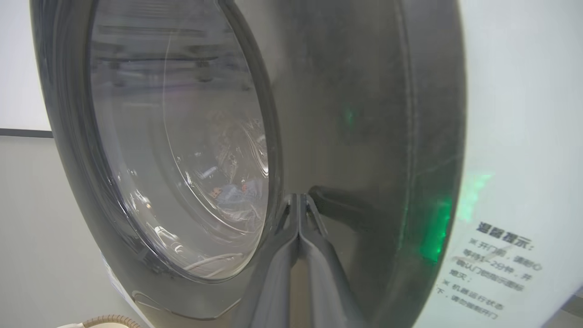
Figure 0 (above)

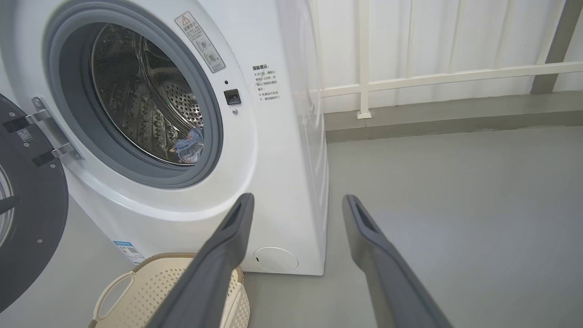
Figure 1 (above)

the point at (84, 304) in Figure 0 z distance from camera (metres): 0.48
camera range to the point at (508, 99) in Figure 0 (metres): 0.07
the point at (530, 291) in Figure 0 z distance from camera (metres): 0.08
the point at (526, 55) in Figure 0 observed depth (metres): 0.07
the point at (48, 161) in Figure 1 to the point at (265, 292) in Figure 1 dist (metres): 0.53
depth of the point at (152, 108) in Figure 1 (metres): 0.67
